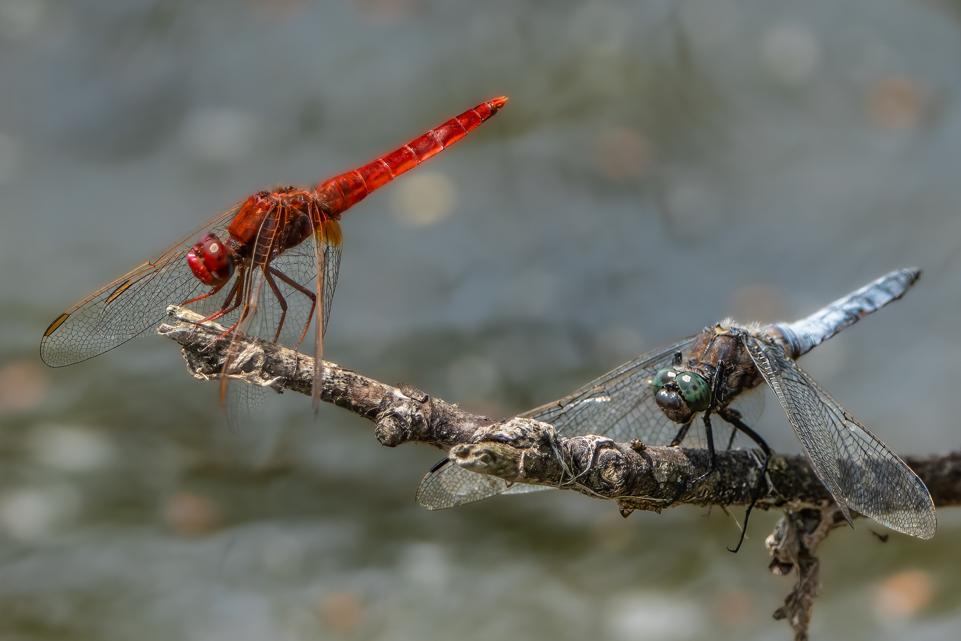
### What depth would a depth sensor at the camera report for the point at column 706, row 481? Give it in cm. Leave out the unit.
6

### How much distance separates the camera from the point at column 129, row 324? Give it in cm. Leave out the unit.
6

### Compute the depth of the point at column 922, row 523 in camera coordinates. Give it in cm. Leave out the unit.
6

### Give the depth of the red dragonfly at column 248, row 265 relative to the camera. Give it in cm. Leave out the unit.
6

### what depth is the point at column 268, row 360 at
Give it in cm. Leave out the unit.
5

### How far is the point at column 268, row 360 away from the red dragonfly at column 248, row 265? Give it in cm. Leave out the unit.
1

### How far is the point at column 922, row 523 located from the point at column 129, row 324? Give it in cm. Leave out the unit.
6

